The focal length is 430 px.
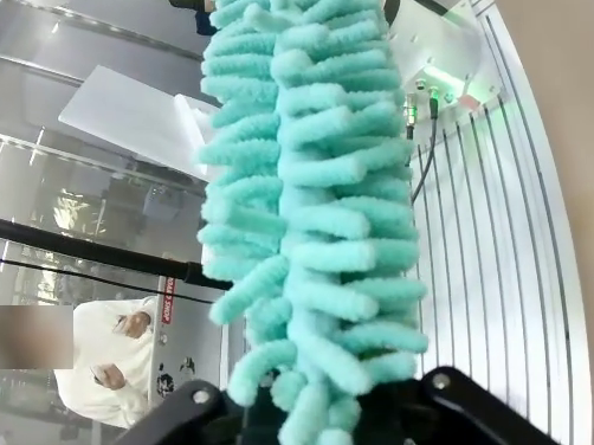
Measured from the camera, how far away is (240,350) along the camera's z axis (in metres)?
0.898

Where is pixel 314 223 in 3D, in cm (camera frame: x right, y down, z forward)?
(0.4, 0.0, 10.4)

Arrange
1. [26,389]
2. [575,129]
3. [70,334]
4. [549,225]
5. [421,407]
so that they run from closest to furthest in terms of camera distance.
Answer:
1. [421,407]
2. [575,129]
3. [549,225]
4. [70,334]
5. [26,389]

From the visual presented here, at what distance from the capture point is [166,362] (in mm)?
854

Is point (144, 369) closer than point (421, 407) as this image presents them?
No

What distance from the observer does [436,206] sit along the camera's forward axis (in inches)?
25.82

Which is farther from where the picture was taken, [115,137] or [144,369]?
[144,369]

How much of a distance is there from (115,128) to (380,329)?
0.627 meters

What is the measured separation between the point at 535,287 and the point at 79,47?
355.2cm

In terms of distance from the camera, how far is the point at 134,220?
306.2 cm

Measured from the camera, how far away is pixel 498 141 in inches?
22.38

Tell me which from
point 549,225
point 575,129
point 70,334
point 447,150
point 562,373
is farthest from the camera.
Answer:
point 70,334

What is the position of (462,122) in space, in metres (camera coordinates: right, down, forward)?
(0.267, -0.160, 0.639)

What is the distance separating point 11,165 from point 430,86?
304.3 centimetres

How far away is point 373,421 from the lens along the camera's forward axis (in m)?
0.089

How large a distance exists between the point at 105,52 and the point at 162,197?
1.312 m

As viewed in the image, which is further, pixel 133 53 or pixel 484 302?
pixel 133 53

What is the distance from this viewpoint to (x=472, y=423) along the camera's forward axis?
0.280ft

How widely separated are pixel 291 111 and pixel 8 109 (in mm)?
3411

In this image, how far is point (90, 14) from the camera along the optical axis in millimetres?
2902

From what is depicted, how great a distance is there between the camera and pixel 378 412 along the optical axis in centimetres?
9.2

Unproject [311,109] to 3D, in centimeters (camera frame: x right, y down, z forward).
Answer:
(0.4, -2.9, 10.8)

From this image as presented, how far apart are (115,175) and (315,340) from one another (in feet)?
10.672
